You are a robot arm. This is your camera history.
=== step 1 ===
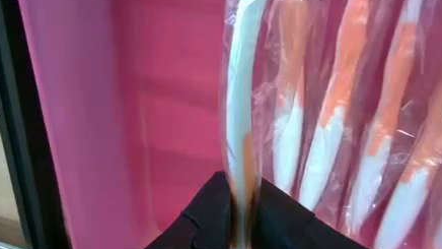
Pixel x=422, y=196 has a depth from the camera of 0.164m.
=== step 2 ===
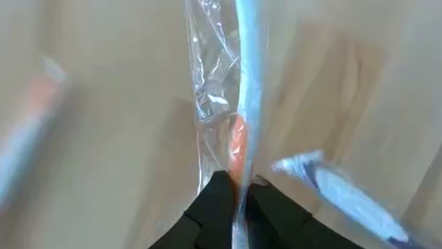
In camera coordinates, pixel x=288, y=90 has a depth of 0.145m.
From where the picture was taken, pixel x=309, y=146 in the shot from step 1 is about 0.160m away.
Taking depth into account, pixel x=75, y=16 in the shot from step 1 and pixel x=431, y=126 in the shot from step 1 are 0.163m apart.
